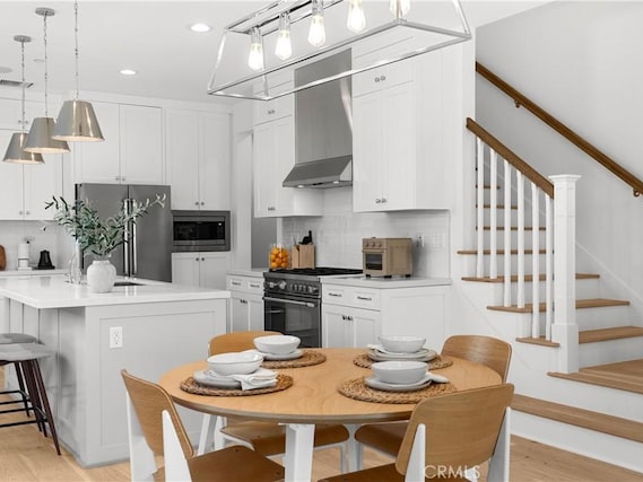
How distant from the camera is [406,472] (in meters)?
1.97

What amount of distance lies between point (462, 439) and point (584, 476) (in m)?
1.86

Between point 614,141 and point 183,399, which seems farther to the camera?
point 614,141

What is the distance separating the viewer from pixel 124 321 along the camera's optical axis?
3877 mm

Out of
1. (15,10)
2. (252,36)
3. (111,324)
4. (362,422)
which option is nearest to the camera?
(362,422)

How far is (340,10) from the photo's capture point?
4730 millimetres

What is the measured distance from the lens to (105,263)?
420 cm

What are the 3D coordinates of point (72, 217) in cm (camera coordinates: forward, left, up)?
(437, 155, 15)

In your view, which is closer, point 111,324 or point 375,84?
point 111,324

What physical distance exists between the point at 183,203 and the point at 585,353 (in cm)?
470

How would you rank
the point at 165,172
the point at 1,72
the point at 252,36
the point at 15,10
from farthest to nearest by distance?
the point at 165,172 > the point at 1,72 > the point at 15,10 > the point at 252,36

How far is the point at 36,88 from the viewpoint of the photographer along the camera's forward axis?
280 inches

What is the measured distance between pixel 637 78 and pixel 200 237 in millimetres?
4641

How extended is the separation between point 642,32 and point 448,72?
4.98 feet

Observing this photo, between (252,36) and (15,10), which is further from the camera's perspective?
(15,10)

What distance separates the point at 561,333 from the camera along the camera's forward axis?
14.1 feet

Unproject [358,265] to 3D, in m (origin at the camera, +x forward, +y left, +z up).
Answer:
(6.13, -0.33, -0.22)

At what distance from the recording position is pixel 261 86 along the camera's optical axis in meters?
6.91

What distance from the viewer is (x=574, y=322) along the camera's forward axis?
14.1 ft

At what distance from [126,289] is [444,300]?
2.23m

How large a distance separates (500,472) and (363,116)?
364 cm

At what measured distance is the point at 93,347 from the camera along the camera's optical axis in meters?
3.79

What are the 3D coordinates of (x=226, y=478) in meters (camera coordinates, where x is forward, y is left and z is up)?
(2.28, 0.31, -0.77)
